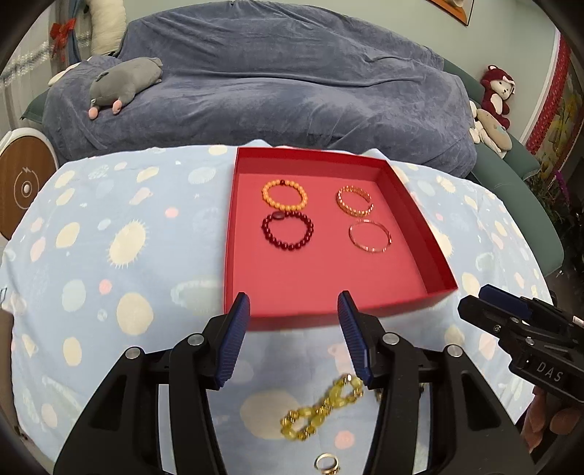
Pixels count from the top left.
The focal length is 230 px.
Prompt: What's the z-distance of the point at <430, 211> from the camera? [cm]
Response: ~35.7 centimetres

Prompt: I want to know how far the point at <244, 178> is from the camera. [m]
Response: ~0.321 metres

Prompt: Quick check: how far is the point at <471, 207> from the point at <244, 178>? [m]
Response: ~0.496 metres

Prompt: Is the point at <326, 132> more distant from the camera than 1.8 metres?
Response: No

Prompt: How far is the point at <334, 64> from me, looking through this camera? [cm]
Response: ~89.7 centimetres

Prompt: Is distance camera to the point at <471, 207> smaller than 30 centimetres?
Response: No

